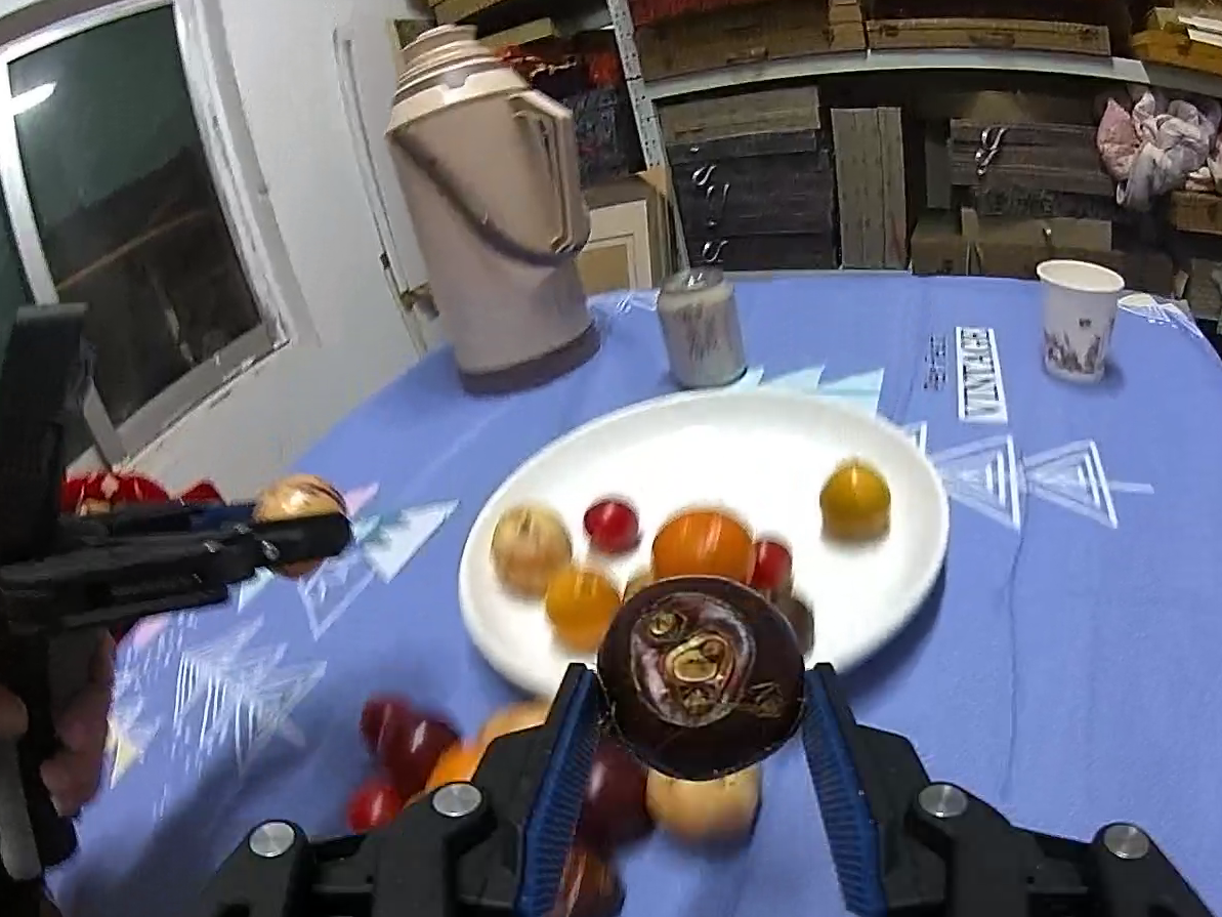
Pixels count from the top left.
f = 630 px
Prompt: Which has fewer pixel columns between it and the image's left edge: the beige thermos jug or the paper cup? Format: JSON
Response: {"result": "the beige thermos jug"}

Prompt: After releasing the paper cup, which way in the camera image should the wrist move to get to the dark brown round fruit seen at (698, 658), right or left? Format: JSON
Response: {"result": "left"}

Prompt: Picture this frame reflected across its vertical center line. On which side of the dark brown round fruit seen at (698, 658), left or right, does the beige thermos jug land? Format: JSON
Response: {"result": "right"}

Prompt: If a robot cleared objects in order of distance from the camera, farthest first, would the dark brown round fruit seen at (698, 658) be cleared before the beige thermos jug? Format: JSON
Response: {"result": "no"}

